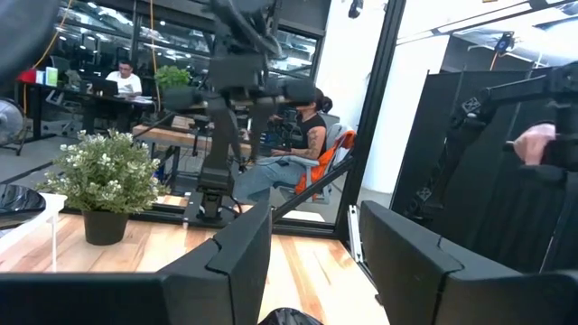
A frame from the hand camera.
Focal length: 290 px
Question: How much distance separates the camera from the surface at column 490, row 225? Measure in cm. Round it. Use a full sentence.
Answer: In camera coordinates, the surface at column 490, row 225 has a depth of 203 cm.

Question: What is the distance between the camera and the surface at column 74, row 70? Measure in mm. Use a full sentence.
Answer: Along the camera's viewing axis, the surface at column 74, row 70 is 3434 mm out.

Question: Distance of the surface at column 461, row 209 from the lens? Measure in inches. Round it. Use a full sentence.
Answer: Looking through the camera, the surface at column 461, row 209 is about 89 in away.

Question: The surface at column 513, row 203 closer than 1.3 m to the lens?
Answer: No

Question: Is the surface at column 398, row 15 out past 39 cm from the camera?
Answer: Yes

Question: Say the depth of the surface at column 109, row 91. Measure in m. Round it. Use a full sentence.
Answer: Seen from the camera, the surface at column 109, row 91 lies at a depth of 3.39 m.

